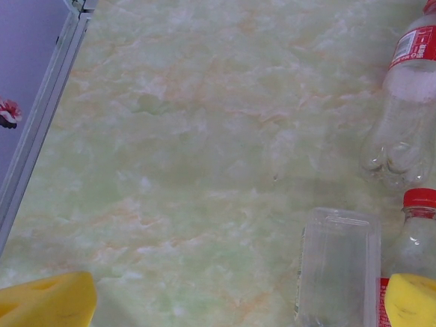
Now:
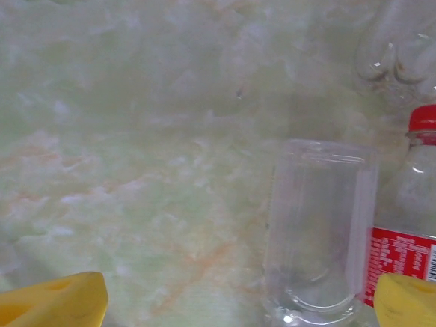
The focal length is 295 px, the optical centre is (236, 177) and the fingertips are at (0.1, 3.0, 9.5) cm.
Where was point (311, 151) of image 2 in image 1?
[331, 216]
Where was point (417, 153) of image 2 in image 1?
[411, 223]
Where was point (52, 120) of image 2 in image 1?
[138, 191]
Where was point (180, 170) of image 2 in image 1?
[230, 232]
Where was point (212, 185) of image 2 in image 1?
[254, 245]
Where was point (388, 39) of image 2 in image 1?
[381, 144]
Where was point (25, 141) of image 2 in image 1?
[116, 204]
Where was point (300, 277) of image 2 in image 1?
[325, 325]
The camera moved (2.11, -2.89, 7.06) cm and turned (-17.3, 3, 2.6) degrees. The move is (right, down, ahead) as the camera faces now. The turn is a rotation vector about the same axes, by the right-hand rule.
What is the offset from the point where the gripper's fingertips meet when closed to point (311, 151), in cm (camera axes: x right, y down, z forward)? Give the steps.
Match in image 1: (331, 216)
Lens distortion: small
With the camera's turn undone = (331, 216) rotated by (17.3, -3, -2.6) degrees = (314, 122)
Parallax in y = 122 - 151 = -29 px
Pixels from centre = 122 - 177 = -55 px
Depth = (focal length * move down - pixels from centre * move ahead) / parallax = (295 * (-2.89) - (-55) * 7.06) / (-29) = (-852.55 - (-388.3)) / (-29) = -464.25 / (-29) = 16.0 cm
Right of the camera = (x - centre x) * depth / focal length = (311 - 236) * 16.0 / 295 = 4.1 cm
Down from the camera = (y - centre y) * depth / focal length = (151 - 177) * 16.0 / 295 = -1.4 cm
Offset = (right, down, depth) - fingertips = (4.1, -1.4, 16.0) - (0.1, 3.0, 9.5) = (4.0, -4.4, 6.5) cm
If I closed now, would that point be between the fingertips? no
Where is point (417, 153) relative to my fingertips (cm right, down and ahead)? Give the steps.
Match in image 1: (411, 223)
Lens distortion: small
With the camera's turn undone = (411, 223) rotated by (17.3, -3, -2.6) degrees = (391, 126)
Parallax in y = 126 - 153 = -27 px
Pixels from centre = 126 - 177 = -51 px
Depth = (focal length * move down - pixels from centre * move ahead) / parallax = (295 * (-2.89) - (-51) * 7.06) / (-27) = (-852.55 - (-360.06)) / (-27) = -492.49 / (-27) = 18.2 cm
Right of the camera: about 11.3 cm
Down from the camera: about -1.5 cm
Offset = (right, down, depth) - fingertips = (11.3, -1.5, 18.2) - (0.1, 3.0, 9.5) = (11.2, -4.5, 8.7) cm
If I closed now, would that point be between the fingertips? no
